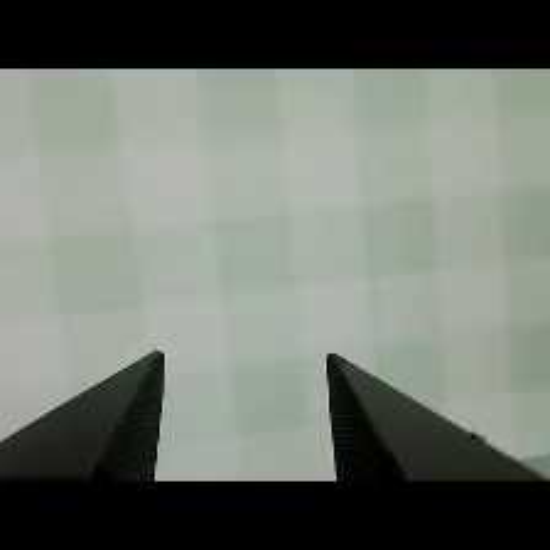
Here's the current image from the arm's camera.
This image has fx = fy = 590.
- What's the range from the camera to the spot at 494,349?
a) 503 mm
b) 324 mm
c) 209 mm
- b)
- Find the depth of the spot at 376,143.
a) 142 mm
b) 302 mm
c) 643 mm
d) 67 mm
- b)
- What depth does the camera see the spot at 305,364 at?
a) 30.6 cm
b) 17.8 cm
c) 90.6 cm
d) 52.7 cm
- a)
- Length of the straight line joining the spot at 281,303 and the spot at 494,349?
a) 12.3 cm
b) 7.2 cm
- a)
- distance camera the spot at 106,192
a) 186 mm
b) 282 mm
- b)
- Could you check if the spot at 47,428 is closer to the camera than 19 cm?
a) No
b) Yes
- b)
